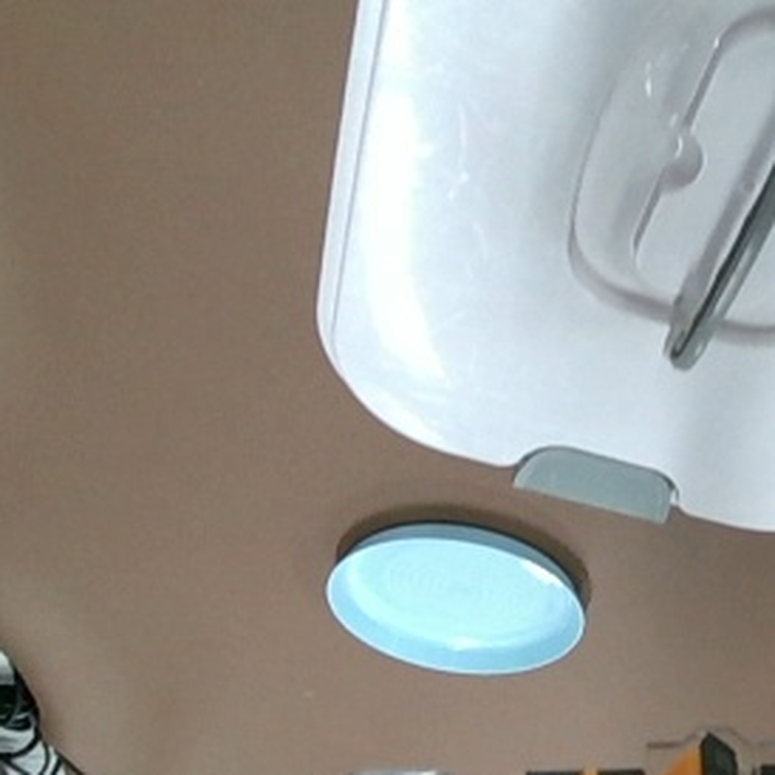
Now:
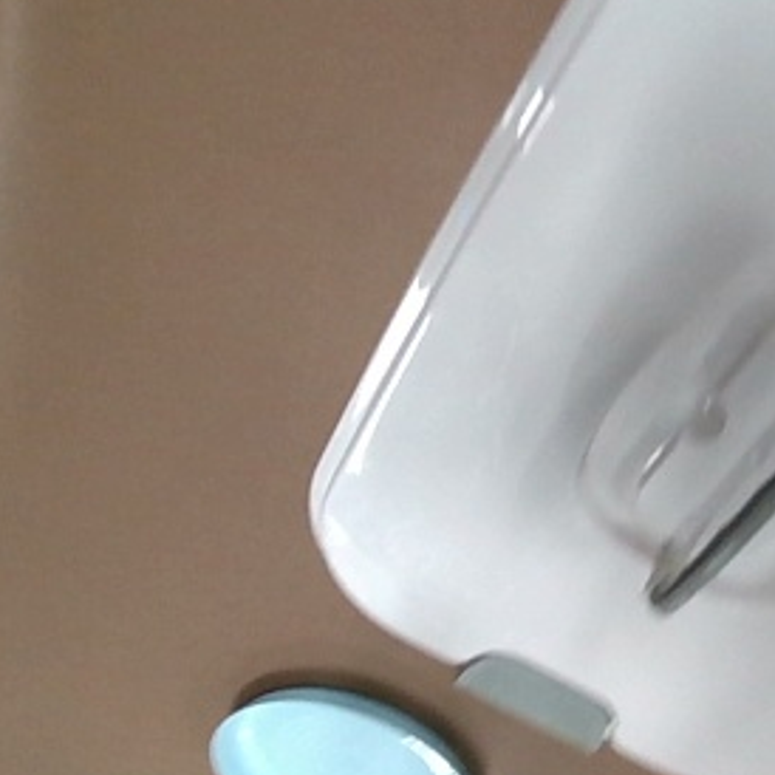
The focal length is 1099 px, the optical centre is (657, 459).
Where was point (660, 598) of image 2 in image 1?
[677, 354]
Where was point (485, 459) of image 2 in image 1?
[473, 256]
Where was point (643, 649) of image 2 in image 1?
[679, 410]
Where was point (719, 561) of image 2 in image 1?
[723, 302]
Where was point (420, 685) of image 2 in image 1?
[498, 501]
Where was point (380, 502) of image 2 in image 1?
[386, 325]
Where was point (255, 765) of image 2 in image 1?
[374, 608]
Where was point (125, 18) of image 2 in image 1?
out of view
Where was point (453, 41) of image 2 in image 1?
out of view
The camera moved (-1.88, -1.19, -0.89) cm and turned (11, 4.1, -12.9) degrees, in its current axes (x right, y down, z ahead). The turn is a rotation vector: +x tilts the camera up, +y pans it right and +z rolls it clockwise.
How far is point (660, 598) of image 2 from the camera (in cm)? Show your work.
Same point in image 1: (677, 354)
Lens distortion: small
Corrected for the turn = (677, 354) rotated by (-11, -4.1, 12.9) degrees = (598, 562)
Shift in x = 598 − 660 = -62 px
Pixels from centre = 598 − 657 = -59 px
Depth = (focal length × move right − pixels from centre × move ahead) / shift = (1099 × (-1.88) − (-59) × (-0.89)) / (-62) = (-2066.12 − 52.51) / (-62) = -2118.63 / (-62) = 34.2 cm
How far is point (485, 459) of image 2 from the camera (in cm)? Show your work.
Same point in image 1: (473, 256)
Lens distortion: small
Corrected for the turn = (473, 256) rotated by (-11, -4.1, 12.9) degrees = (422, 422)
Shift in x = 422 − 485 = -63 px
Pixels from centre = 422 − 657 = -235 px
Depth = (focal length × move right − pixels from centre × move ahead) / shift = (1099 × (-1.88) − (-235) × (-0.89)) / (-63) = (-2066.12 − 209.15) / (-63) = -2275.27 / (-63) = 36.1 cm
